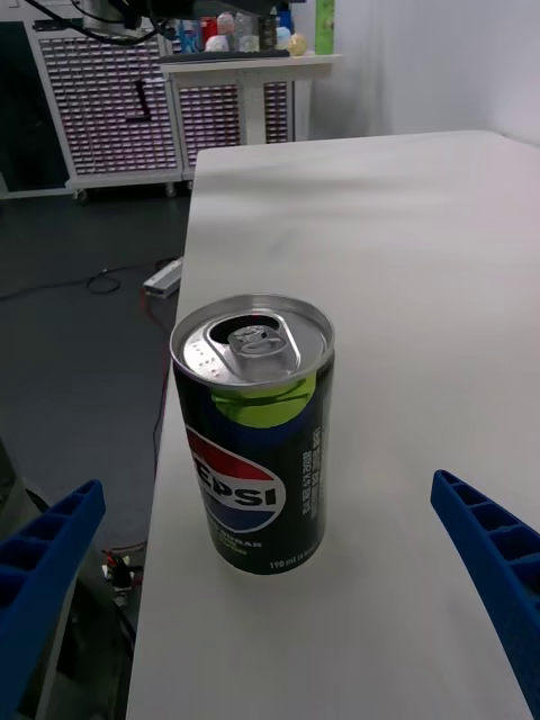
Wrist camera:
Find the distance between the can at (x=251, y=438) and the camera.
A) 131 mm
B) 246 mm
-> A) 131 mm
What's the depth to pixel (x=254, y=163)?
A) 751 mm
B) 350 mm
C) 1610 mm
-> A) 751 mm
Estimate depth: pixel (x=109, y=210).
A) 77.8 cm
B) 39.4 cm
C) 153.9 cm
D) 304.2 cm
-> D) 304.2 cm
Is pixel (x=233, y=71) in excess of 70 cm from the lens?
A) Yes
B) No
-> A) Yes
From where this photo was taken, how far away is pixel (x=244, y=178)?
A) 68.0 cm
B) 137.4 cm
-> A) 68.0 cm
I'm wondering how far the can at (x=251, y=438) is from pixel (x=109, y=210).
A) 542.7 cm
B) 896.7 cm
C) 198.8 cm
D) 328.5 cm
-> D) 328.5 cm
